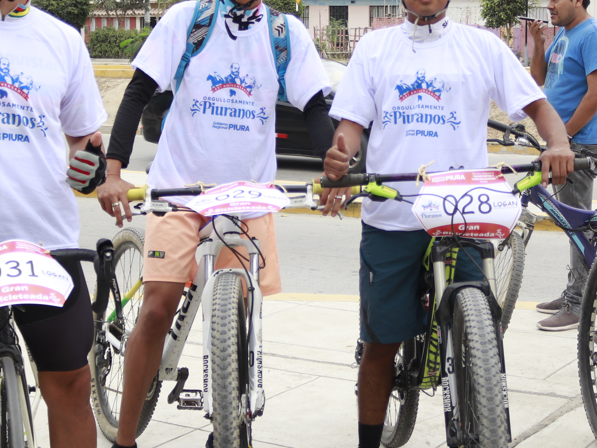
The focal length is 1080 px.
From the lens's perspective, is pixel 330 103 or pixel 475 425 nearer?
pixel 475 425

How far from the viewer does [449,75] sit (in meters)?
3.71

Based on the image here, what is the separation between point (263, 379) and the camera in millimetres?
4698

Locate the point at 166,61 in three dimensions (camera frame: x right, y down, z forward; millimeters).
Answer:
(-473, -585, 3875)

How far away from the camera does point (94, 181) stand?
11.0 feet

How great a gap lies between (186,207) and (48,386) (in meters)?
0.69

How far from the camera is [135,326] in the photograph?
3.99 metres

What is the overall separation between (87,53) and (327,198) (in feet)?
3.11

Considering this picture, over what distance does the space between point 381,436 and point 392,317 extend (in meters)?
0.65

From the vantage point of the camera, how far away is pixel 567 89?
634 centimetres

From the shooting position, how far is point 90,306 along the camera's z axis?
3337 mm

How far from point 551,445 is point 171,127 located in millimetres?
2017

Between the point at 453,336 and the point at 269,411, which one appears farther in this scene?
the point at 269,411

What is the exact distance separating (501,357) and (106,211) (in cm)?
135

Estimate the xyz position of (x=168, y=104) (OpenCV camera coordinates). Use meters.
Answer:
(-0.48, -0.44, 4.00)

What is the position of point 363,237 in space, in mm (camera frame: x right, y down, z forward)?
(234, 45, 3847)

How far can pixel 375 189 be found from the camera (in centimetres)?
348

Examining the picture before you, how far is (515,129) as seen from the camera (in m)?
6.21

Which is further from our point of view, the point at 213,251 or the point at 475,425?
the point at 213,251

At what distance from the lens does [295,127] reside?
14485 millimetres

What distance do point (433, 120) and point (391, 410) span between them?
131 cm

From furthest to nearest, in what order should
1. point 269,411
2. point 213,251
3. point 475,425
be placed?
point 269,411
point 213,251
point 475,425

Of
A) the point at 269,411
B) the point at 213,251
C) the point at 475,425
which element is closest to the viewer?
the point at 475,425
